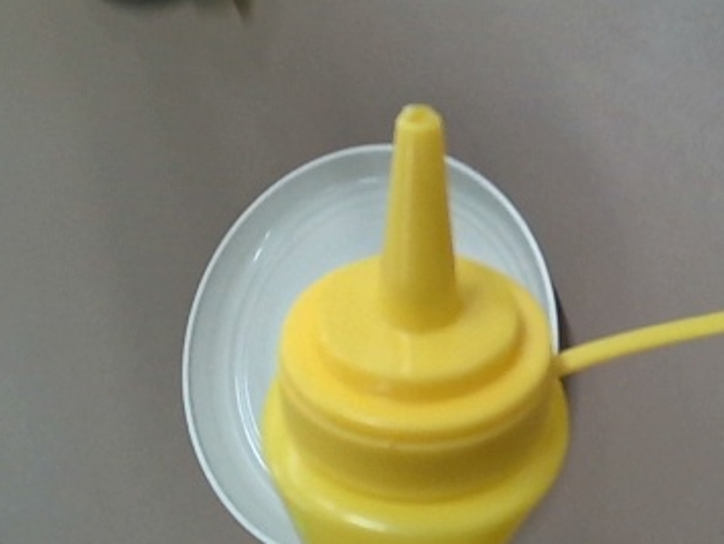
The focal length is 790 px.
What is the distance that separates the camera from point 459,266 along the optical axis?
11.2 centimetres

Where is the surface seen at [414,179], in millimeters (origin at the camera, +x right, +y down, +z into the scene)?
(7, -11, 95)

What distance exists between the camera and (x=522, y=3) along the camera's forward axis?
0.397m

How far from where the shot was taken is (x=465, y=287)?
110mm

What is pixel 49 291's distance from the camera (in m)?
0.514

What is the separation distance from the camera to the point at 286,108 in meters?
0.456

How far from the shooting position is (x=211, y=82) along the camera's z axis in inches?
19.26

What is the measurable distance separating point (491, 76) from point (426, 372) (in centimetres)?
32.1

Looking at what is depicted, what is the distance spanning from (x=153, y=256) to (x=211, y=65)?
121 millimetres

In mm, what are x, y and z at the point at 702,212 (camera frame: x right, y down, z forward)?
(149, -26, 327)

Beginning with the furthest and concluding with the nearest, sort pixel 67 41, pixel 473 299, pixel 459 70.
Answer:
pixel 67 41 → pixel 459 70 → pixel 473 299

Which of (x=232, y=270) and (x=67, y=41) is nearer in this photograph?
(x=232, y=270)

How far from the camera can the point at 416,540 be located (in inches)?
4.08

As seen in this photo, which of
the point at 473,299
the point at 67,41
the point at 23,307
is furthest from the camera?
the point at 67,41

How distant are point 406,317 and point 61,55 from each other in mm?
528

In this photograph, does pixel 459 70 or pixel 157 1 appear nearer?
pixel 459 70

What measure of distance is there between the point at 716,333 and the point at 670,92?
0.376 ft

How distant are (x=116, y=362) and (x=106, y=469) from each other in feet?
0.197

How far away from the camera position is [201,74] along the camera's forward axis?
0.495 metres

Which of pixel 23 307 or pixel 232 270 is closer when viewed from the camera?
pixel 232 270

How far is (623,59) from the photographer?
1.186ft

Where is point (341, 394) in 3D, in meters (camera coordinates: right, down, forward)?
(-0.002, 0.016, 0.102)

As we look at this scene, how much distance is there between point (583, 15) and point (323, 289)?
0.319m
